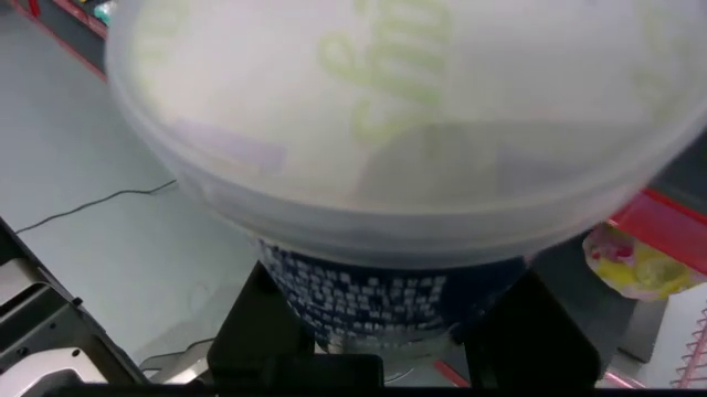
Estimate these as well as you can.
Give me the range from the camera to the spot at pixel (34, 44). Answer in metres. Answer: The depth is 1.98 metres.
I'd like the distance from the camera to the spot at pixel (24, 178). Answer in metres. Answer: About 1.54 metres.
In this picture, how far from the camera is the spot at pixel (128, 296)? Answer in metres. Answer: It's about 1.26 metres away.
